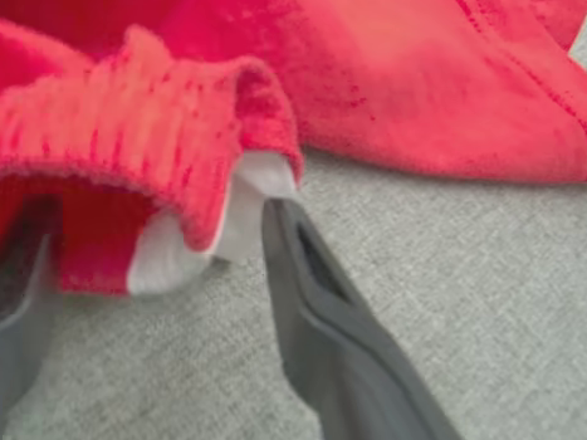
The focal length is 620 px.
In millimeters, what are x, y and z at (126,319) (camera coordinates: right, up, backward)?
(-31, -19, -112)

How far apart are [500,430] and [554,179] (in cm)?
8.5

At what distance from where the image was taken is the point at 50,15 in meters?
0.109

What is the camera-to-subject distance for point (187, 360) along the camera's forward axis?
114mm

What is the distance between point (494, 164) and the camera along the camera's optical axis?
18.4 centimetres

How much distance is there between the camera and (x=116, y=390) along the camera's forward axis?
0.344ft

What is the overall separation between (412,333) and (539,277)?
50 millimetres

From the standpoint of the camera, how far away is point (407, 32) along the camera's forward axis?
173 millimetres

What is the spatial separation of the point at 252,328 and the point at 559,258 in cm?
10.0

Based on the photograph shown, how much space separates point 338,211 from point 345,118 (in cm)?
2.3

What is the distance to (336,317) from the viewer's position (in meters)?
0.083

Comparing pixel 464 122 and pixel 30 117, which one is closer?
pixel 30 117

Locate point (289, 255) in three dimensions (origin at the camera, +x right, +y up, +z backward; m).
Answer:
(-0.001, -0.005, -0.093)

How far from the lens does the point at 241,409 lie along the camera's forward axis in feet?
0.377

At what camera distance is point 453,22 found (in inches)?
7.40

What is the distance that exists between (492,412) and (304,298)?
0.077 metres

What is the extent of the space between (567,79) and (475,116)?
0.129 ft

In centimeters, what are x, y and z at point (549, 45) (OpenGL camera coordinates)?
(7.6, 5.4, -20.6)

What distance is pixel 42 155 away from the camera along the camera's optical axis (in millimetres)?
73
